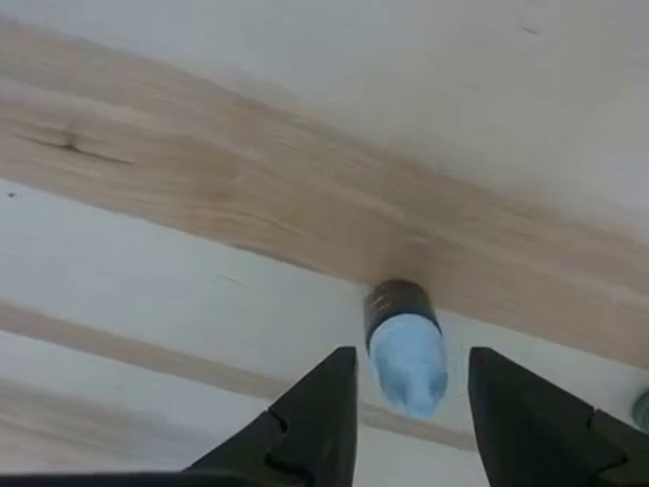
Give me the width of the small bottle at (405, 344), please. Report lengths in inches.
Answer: 0.7 inches
